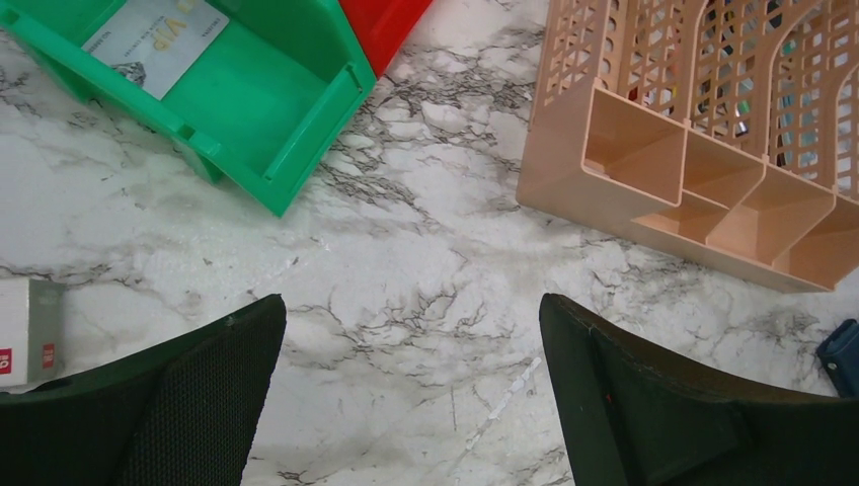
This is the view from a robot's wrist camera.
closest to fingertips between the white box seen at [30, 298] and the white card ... the white box
